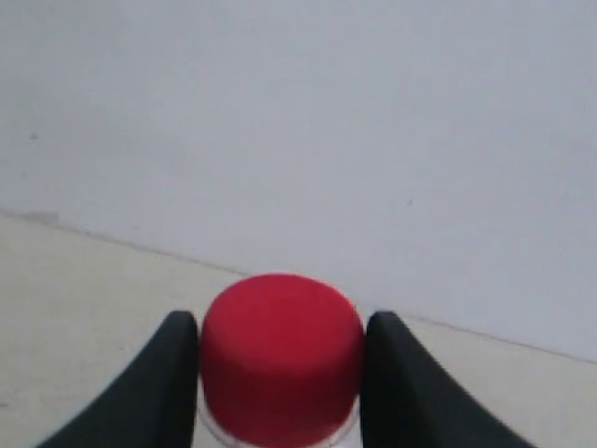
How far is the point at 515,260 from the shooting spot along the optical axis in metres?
0.419

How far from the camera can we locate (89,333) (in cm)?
35.5

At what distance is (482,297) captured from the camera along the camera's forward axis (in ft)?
1.463

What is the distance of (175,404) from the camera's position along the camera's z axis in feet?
0.308

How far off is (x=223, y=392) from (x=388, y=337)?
0.032m

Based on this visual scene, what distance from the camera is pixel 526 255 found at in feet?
1.363

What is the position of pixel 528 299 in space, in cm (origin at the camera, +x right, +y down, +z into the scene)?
(16.4, 5.3, 44.8)

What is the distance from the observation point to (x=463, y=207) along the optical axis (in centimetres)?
38.6

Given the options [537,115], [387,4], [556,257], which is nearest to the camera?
[387,4]

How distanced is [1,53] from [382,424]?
303 millimetres

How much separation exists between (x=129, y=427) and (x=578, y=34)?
30.3 cm

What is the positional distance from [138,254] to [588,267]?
11.83 inches

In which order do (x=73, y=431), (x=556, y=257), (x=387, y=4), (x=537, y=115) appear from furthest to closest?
(x=556, y=257), (x=537, y=115), (x=387, y=4), (x=73, y=431)

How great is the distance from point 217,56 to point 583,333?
0.346 meters

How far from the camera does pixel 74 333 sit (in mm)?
351

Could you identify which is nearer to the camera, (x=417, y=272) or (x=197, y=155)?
(x=197, y=155)

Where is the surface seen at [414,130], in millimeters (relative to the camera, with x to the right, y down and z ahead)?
(65, -52, 345)

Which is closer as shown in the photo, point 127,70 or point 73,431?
point 73,431

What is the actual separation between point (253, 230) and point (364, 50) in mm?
144

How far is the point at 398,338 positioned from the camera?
0.106 metres

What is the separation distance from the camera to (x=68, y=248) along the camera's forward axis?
389 mm

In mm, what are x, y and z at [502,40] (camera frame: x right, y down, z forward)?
(102, -92, 309)

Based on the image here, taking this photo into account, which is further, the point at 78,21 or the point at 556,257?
the point at 556,257
